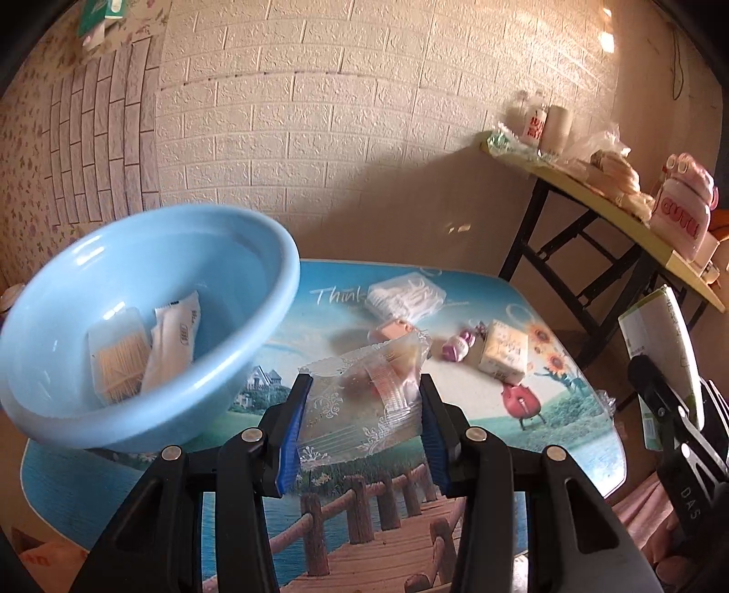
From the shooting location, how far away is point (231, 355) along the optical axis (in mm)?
104

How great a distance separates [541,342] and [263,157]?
0.714 m

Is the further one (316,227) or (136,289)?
(316,227)

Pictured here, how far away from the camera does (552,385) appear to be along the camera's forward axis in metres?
0.244

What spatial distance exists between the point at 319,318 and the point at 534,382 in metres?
0.233

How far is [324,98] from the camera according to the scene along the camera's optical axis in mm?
528

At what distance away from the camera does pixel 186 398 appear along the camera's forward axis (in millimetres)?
85

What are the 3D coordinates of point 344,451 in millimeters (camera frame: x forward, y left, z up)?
(95, 7, -53)

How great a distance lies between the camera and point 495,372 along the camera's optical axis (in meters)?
0.242

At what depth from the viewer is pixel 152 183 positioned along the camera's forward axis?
23.11 inches

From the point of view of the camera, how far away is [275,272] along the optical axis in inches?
6.77

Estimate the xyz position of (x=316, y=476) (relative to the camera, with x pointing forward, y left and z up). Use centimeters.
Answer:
(15.5, 3.0, -10.6)

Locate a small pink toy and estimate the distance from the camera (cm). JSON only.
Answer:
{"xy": [456, 349], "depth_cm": 24.9}

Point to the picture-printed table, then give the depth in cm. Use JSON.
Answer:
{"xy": [283, 347], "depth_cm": 23.9}

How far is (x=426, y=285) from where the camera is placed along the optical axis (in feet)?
1.044

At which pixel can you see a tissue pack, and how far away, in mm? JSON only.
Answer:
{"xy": [504, 356], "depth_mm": 240}

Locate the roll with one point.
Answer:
(661,347)

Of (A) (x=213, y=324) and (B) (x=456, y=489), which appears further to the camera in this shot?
(A) (x=213, y=324)

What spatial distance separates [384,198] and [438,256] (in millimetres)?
256

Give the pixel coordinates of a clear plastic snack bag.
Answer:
(365, 402)

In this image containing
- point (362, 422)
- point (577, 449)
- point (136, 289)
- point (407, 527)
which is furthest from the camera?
point (136, 289)

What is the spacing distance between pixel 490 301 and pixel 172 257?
392 millimetres

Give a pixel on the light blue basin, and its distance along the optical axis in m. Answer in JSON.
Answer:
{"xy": [255, 338], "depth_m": 0.115}
